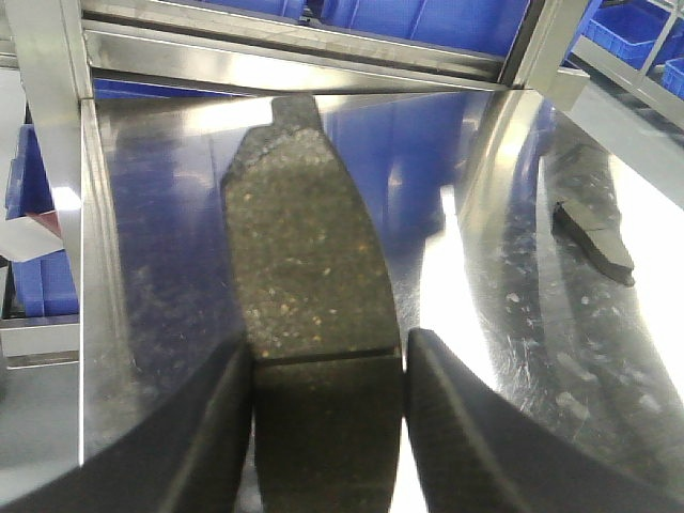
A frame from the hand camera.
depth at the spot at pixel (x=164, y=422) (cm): 8.1
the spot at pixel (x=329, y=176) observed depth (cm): 11.0
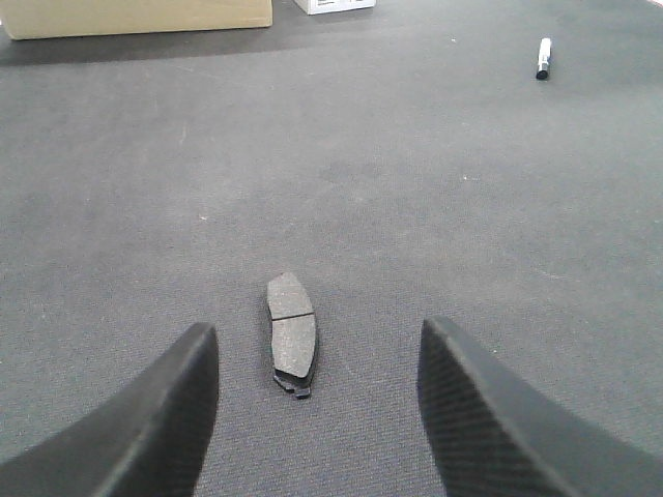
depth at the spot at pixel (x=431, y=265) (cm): 45.1
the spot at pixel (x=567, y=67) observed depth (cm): 77.7
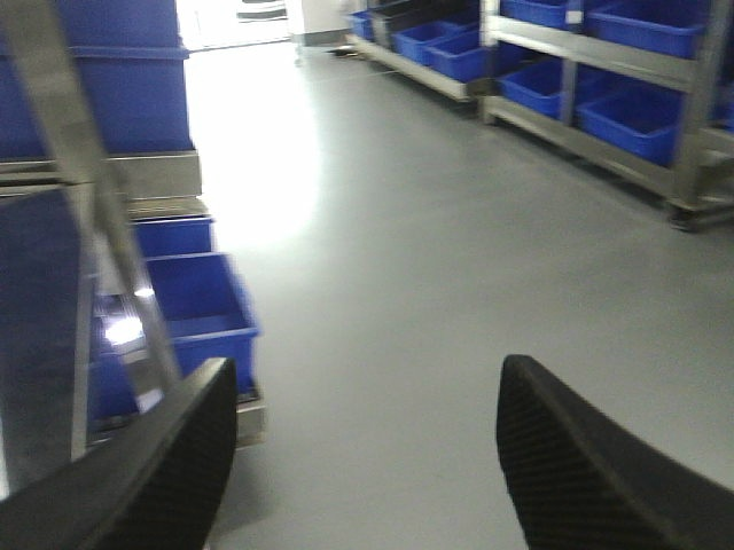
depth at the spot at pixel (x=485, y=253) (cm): 206.0
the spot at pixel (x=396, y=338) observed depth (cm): 169.3
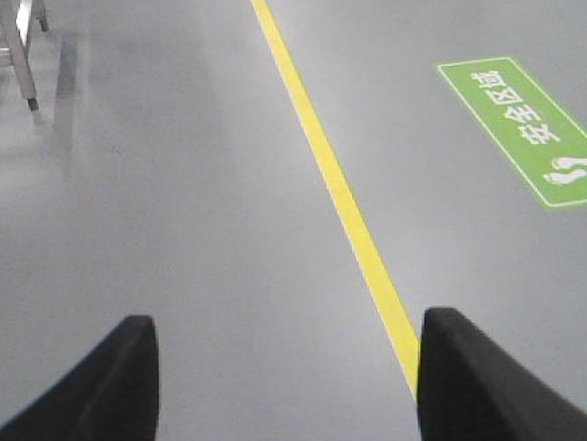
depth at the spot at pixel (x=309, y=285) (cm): 144.0
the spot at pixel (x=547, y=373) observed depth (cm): 127.0
